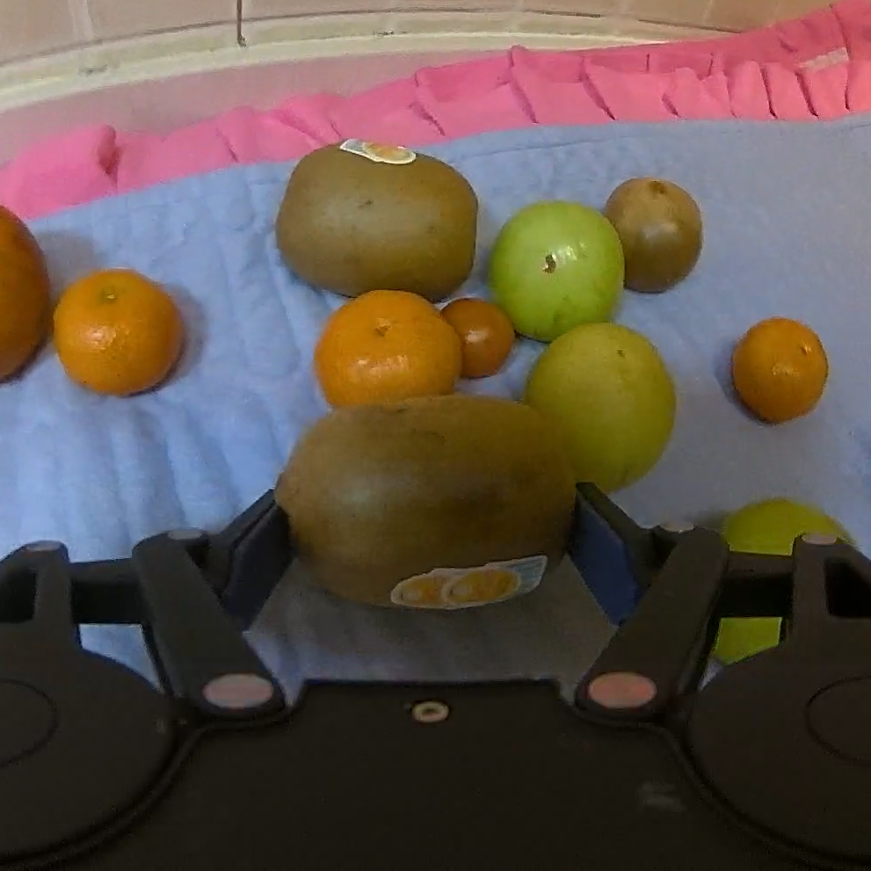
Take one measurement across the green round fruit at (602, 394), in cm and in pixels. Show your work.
Real size ~ 4.4 cm
Edge pixels: (563, 335), (651, 467)
Size in the image = sqrt((651 - 563)**2 + (467 - 335)**2) = 159 px
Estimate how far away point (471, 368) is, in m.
0.198
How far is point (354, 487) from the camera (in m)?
0.121
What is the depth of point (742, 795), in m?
0.042
